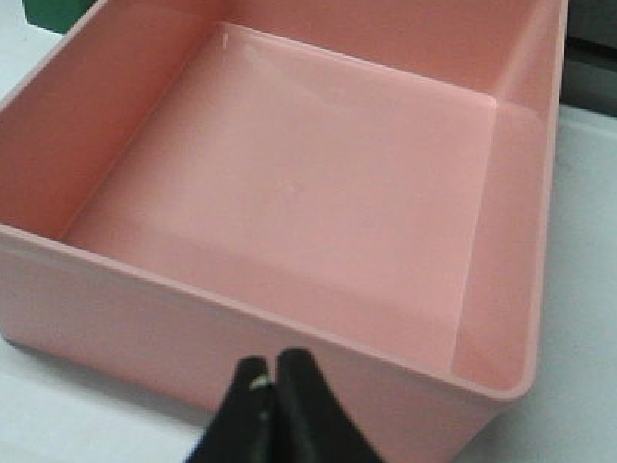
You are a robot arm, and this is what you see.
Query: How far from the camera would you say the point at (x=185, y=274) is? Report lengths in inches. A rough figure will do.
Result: Its depth is about 15 in.
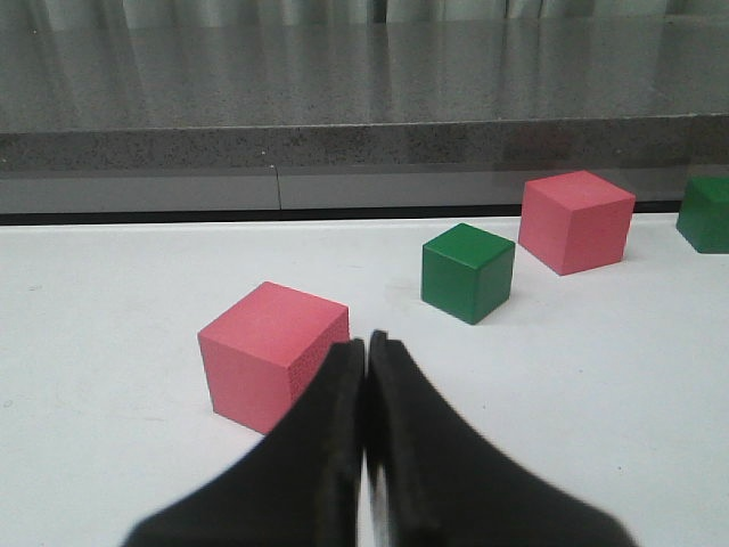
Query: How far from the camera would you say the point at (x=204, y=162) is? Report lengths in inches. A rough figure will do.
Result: Its depth is about 21 in.
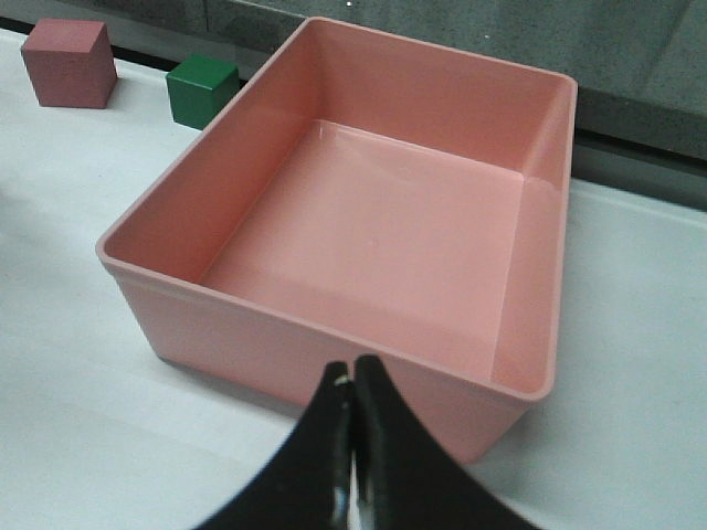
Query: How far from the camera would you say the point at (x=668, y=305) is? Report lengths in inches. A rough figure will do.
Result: Its depth is about 17 in.
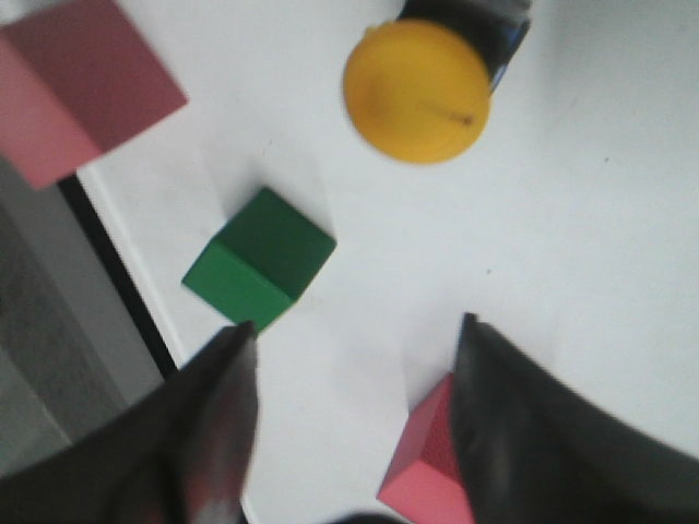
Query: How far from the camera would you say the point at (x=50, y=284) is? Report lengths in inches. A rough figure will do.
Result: Its depth is about 13 in.
